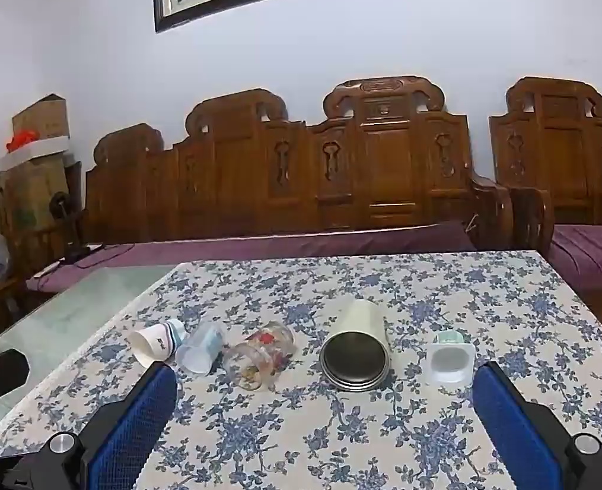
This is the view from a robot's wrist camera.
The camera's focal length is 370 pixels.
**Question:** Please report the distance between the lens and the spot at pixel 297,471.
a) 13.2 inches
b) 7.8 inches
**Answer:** a) 13.2 inches

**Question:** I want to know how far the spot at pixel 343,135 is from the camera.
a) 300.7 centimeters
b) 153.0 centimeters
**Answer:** b) 153.0 centimeters

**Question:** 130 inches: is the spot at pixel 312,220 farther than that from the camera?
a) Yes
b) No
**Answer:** b) No

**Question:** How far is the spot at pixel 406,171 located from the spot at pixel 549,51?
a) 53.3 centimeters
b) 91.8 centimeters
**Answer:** b) 91.8 centimeters

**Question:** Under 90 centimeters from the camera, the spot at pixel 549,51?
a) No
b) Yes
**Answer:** a) No

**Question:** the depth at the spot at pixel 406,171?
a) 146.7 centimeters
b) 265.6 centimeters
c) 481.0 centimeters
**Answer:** a) 146.7 centimeters

